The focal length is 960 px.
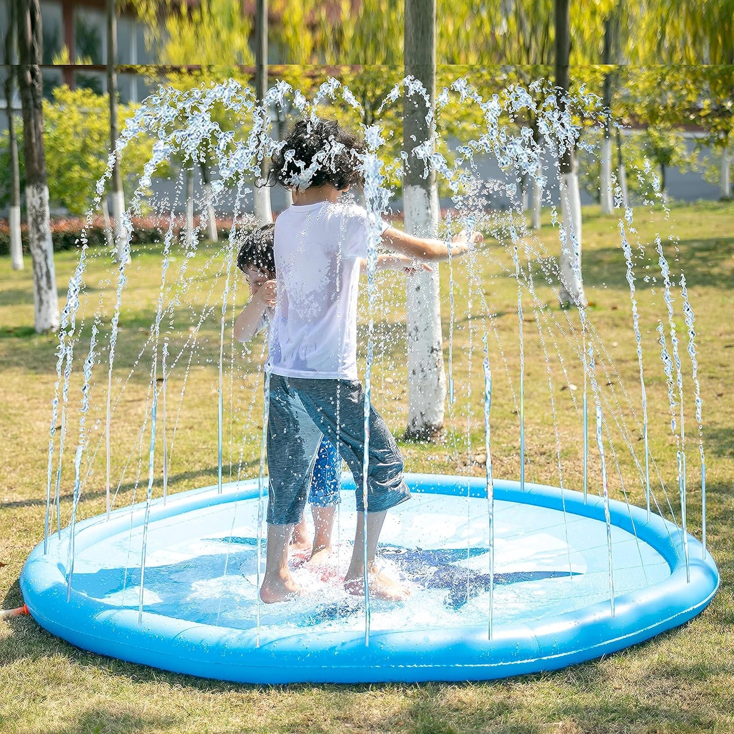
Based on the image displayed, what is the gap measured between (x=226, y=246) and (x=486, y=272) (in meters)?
3.71

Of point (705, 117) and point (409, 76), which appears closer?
point (409, 76)

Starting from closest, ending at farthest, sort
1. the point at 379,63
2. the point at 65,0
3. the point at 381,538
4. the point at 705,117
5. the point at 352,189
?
the point at 352,189
the point at 381,538
the point at 379,63
the point at 65,0
the point at 705,117

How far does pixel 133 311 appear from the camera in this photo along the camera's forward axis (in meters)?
11.7

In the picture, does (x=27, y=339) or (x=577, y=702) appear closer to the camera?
(x=577, y=702)

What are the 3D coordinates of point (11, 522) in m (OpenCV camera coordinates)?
(-1.73, 0.76, 4.67)

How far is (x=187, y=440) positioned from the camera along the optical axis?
6.34 meters

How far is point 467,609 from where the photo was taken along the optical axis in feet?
11.3

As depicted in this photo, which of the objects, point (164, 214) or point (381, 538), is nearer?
point (381, 538)

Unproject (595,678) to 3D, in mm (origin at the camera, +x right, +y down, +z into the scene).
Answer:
(708, 968, 2977)

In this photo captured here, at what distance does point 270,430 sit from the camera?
338 centimetres

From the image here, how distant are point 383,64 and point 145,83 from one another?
595 centimetres

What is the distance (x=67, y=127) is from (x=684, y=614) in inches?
639

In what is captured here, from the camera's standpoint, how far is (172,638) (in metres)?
3.06

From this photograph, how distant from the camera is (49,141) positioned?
57.1ft

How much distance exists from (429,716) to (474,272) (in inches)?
353

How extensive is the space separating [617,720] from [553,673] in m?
0.30

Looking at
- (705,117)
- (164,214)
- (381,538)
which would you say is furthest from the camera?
(164,214)

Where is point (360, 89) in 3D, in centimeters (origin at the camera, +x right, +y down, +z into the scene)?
(-10, -435, 1502)

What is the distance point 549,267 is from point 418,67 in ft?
25.4

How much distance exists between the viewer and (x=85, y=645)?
321 cm

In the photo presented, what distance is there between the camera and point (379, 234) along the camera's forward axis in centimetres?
306

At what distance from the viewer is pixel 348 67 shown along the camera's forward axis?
12727 millimetres
